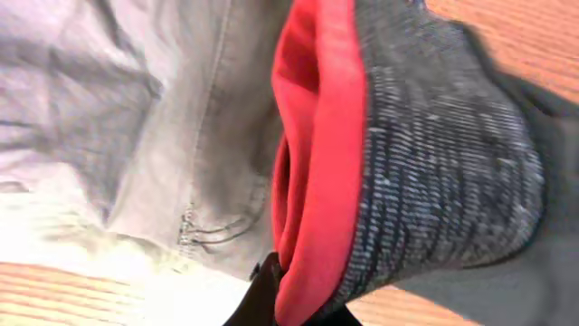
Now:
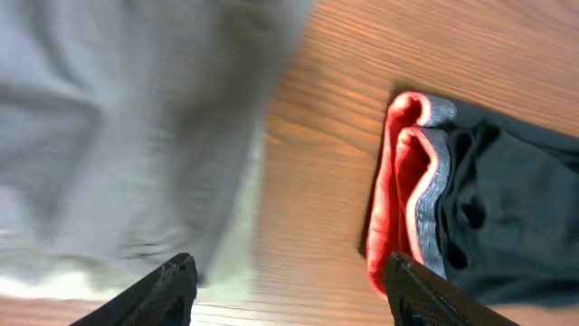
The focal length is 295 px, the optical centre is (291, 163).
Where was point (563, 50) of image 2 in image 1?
out of view
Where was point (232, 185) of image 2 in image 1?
hidden
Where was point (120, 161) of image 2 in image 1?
[177, 140]
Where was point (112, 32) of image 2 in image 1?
out of view
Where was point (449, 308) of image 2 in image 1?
on the gripper
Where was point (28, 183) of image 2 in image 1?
[88, 161]
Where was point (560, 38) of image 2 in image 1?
out of view
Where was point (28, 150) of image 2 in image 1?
[86, 126]
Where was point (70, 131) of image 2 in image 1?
[126, 106]
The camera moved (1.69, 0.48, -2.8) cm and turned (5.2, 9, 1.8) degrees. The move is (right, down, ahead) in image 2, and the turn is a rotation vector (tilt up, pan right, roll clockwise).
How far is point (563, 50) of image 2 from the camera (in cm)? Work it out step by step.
In image 1: out of view, so can't triangulate
Depth ~ 36.3 cm
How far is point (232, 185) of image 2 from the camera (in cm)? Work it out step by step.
In image 1: hidden, so can't triangulate
Depth ~ 19.2 cm
